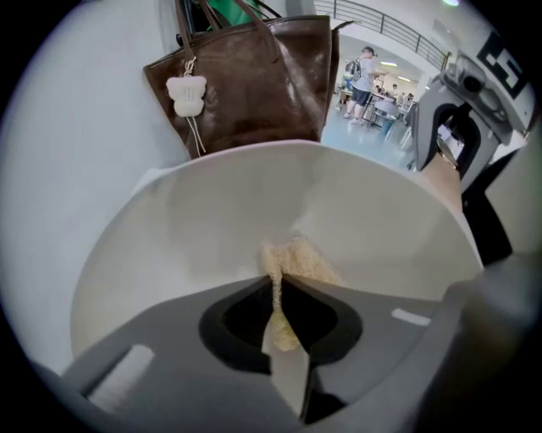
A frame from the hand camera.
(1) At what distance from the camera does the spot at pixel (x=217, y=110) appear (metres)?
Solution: 0.187 metres
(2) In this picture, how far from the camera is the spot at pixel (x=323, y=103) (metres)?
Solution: 0.193 metres
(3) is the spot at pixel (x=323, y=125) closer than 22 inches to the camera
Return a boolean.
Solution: true
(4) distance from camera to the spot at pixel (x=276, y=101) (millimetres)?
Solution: 182 millimetres
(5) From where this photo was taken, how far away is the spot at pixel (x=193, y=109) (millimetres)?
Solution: 156 millimetres
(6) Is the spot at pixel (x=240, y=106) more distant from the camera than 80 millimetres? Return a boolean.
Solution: true
